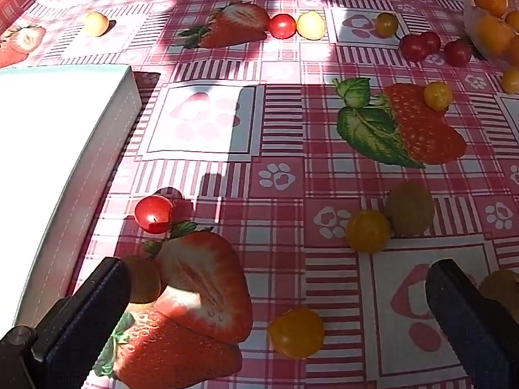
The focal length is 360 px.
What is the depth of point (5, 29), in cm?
30.4
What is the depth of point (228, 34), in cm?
28.6
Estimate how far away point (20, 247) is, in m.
0.158
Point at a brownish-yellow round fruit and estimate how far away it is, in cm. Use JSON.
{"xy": [408, 205], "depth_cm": 15.7}
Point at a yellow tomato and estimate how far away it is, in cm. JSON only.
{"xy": [296, 334], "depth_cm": 12.4}
